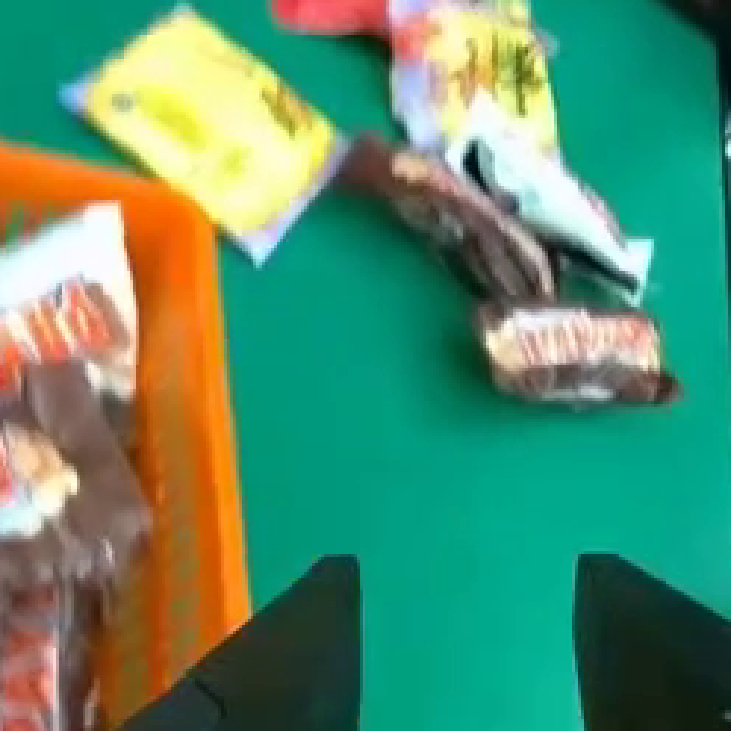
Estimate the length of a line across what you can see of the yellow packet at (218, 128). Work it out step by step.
True size ≈ 8.0 cm
Opposite edges: (124, 50), (308, 203)
Size in pixels = √((308 - 124)² + (203 - 50)²) = 239 px
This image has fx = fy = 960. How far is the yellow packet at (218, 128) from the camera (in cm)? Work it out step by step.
Depth = focal length × true size / size in pixels = 960 × 8.0 / 239 = 32.1 cm
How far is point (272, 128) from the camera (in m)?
0.329
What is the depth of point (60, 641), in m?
0.188
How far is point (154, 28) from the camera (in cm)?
33.9
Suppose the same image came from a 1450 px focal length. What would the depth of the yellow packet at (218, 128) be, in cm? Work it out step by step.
Depth = focal length × true size / size in pixels = 1450 × 8.0 / 239 = 48.5 cm
